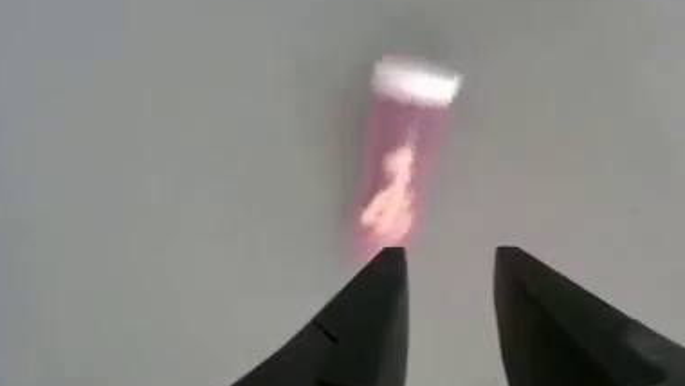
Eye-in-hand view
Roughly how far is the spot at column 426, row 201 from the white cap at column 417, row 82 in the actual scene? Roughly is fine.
4 centimeters
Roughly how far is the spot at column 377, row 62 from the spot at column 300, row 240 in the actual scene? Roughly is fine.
7 centimeters
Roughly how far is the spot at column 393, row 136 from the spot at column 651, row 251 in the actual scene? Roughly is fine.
10 centimeters
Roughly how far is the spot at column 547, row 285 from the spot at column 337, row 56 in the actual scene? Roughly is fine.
13 centimeters
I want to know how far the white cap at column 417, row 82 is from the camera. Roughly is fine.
18 centimeters
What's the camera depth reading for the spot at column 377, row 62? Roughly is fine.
19 centimeters
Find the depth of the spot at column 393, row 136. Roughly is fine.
20 centimeters
